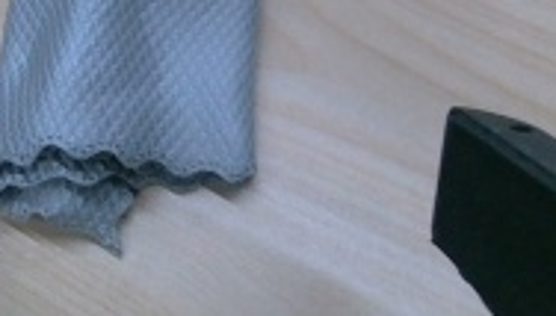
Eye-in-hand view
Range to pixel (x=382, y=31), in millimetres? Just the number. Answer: 184
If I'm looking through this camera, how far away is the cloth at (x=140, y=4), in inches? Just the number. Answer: 6.4
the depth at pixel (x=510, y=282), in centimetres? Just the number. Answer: 9.1
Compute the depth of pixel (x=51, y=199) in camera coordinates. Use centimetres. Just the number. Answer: 14.8
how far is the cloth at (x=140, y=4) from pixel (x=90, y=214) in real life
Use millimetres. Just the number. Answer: 55
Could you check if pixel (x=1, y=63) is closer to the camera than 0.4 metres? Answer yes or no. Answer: yes
